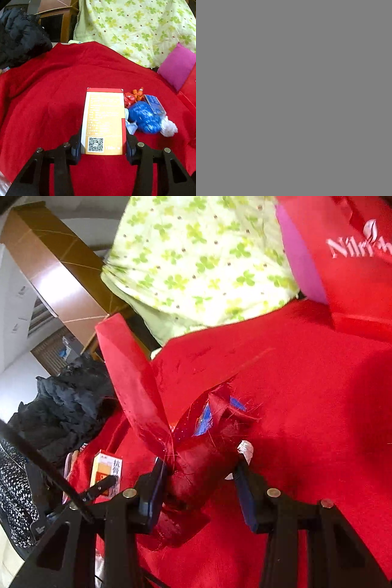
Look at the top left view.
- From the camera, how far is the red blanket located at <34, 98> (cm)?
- Approx. 25.1cm
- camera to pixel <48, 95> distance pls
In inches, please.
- Approx. 10.6in
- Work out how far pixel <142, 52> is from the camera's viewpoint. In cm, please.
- Approx. 75.1cm
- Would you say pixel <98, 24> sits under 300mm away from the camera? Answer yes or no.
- No
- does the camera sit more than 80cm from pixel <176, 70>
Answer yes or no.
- No
